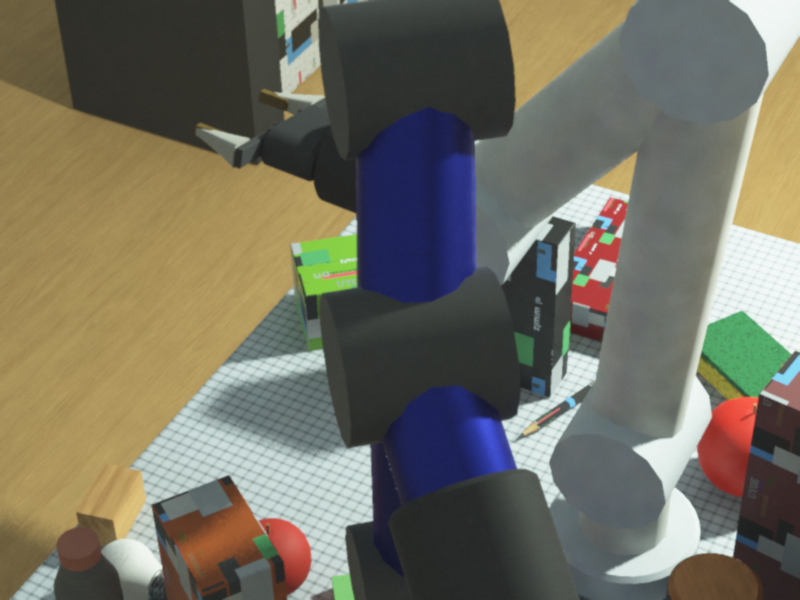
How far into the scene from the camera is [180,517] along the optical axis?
1177mm

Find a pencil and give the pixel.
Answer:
(558, 410)

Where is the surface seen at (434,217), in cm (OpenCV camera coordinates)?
(1.6, -3.9, 79.0)

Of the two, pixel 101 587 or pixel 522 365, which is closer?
pixel 101 587

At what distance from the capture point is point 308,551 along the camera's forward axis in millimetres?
1304

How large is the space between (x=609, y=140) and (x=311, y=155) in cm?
23.7

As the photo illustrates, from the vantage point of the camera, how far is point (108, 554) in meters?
1.296

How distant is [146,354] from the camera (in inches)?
97.90

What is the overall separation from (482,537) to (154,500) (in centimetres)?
70.0

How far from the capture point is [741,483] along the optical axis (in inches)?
53.23

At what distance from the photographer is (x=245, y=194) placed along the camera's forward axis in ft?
9.146

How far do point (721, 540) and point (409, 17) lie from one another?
700 mm

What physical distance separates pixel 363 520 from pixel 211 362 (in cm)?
112.1

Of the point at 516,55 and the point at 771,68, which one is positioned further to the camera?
the point at 516,55

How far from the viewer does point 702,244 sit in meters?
1.094

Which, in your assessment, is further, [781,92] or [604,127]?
[781,92]

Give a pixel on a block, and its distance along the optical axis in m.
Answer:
(112, 503), 1.353 m

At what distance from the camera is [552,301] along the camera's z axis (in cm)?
141.6

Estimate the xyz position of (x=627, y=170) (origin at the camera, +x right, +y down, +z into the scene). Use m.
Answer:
(0.384, -0.218, 2.817)
